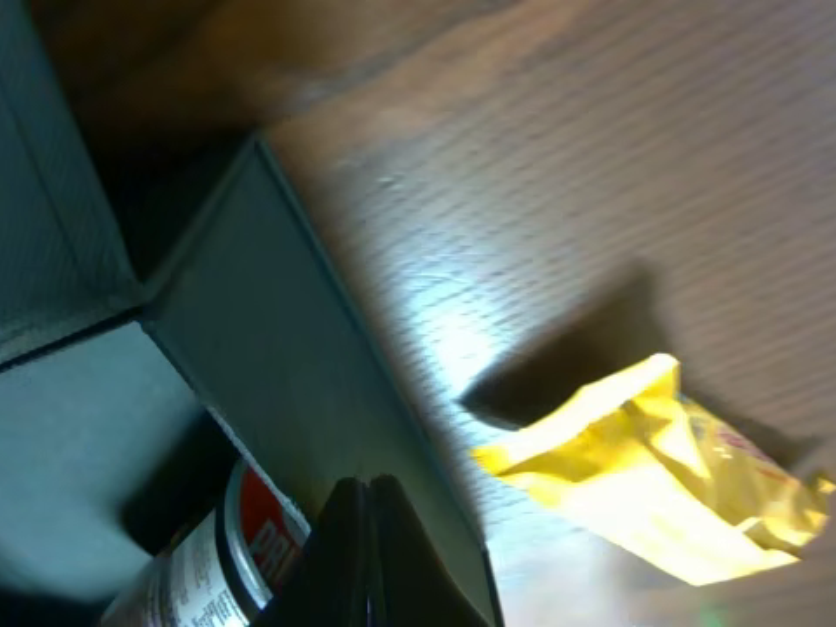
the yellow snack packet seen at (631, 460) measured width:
0.05 m
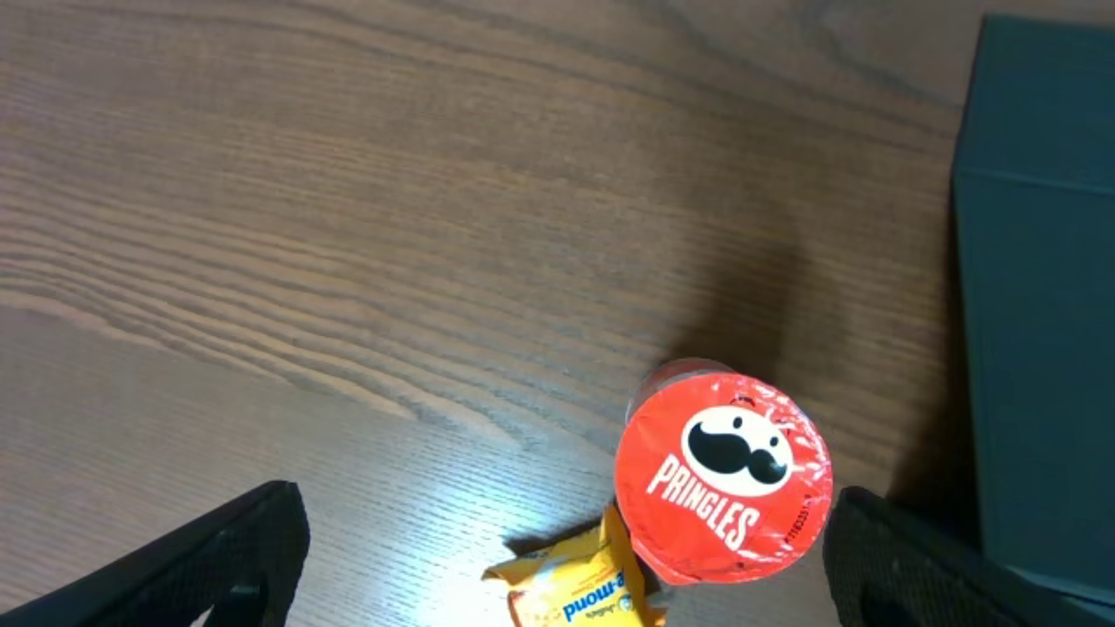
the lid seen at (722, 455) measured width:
0.07 m
